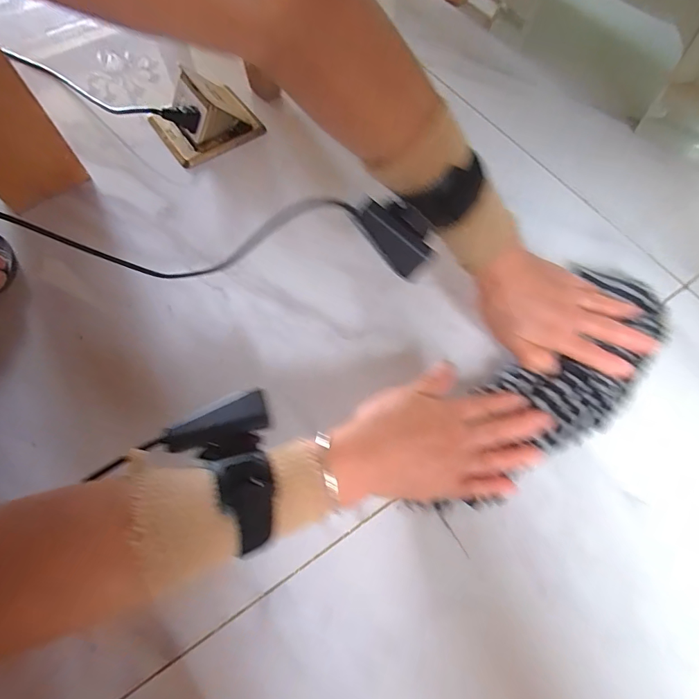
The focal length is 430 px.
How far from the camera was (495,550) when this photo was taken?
0.338 m

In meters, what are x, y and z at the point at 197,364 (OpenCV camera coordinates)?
(-0.141, 0.014, 0.398)

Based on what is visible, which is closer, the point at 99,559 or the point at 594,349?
the point at 99,559

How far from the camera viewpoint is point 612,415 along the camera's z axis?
1.206ft

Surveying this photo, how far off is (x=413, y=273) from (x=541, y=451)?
183mm

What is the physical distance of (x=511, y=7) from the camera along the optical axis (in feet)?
1.885

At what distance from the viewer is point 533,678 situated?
0.993ft

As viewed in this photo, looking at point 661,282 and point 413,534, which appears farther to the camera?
point 661,282

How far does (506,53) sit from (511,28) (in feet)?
0.108

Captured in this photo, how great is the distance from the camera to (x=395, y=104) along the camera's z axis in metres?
0.253

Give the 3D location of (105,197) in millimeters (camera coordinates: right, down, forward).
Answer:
(-269, -168, 477)

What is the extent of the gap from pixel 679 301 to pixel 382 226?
1.071ft

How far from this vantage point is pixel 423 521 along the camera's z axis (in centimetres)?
34.3

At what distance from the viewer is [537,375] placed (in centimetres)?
37.5

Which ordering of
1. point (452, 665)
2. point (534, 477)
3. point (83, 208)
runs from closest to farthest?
1. point (452, 665)
2. point (534, 477)
3. point (83, 208)

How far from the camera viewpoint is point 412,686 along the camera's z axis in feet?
0.988

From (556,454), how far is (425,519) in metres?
0.124

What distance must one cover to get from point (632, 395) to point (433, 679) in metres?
0.281

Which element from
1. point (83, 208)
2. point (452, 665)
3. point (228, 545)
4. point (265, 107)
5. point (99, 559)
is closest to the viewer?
point (99, 559)

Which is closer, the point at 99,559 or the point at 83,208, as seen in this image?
the point at 99,559

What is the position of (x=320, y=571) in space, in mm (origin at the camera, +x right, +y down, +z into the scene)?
(-22, 170, 331)

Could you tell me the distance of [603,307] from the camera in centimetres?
39.5

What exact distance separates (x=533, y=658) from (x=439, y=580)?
8.0 cm
